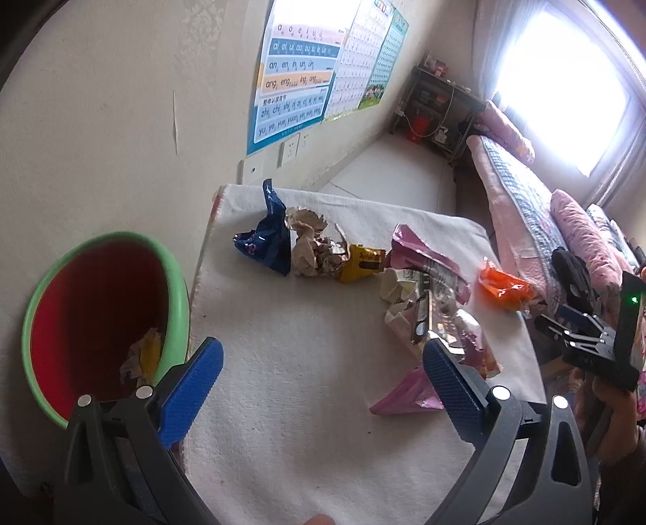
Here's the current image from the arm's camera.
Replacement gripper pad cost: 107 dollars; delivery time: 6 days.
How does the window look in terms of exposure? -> Very bright and overexposed
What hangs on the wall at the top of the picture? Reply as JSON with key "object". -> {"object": "calendar"}
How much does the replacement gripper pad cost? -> The replacement gripper pad costs 107 dollars.
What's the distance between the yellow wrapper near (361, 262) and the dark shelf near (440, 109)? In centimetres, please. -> Roughly 236.4 centimetres in a straight line.
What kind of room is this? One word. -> Bedroom
